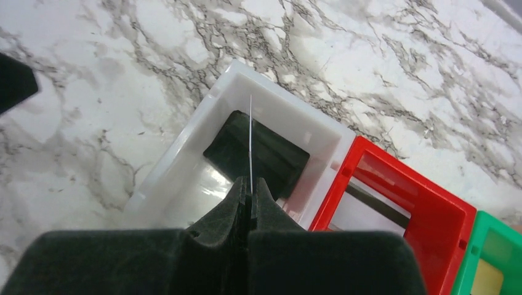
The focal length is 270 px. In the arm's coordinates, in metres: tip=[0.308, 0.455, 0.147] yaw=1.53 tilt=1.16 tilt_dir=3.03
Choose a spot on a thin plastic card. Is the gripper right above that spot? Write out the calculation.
Thin plastic card: at (250, 139)
Spot straight below the gripper: (238, 202)
Offset right in the picture ~ 0.010 m
Offset up in the picture ~ 0.062 m
Picture right, in the arm's axes = (cos(yaw), sin(yaw)) = (cos(1.53), sin(1.53)) = (0.041, 0.999)
Picture up, in the arm's axes = (-sin(yaw), cos(yaw)) = (-0.999, 0.041)
Move = offset right * picture right + offset up * picture up = 0.010 * (0.041, 0.999) + 0.062 * (-0.999, 0.041) = (-0.062, 0.013) m
Target = tip + move = (0.308, 0.455) + (-0.062, 0.013) = (0.246, 0.468) m
Length of the move = sqrt((-0.062)**2 + 0.013**2) = 0.063 m
Lined up (within 0.02 m)? 0.063 >= 0.02, so no
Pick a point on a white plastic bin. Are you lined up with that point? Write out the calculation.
White plastic bin: at (175, 173)
Spot straight below the gripper: (238, 202)
Offset right in the picture ~ -0.054 m
Offset up in the picture ~ 0.019 m
Picture right, in the arm's axes = (cos(yaw), sin(yaw)) = (cos(1.53), sin(1.53)) = (0.041, 0.999)
Picture up, in the arm's axes = (-sin(yaw), cos(yaw)) = (-0.999, 0.041)
Move = offset right * picture right + offset up * picture up = -0.054 * (0.041, 0.999) + 0.019 * (-0.999, 0.041) = (-0.021, -0.053) m
Target = tip + move = (0.308, 0.455) + (-0.021, -0.053) = (0.287, 0.402) m
Length of the move = sqrt((-0.021)**2 + (-0.053)**2) = 0.057 m
Lined up (within 0.02 m)? 0.057 >= 0.02, so no
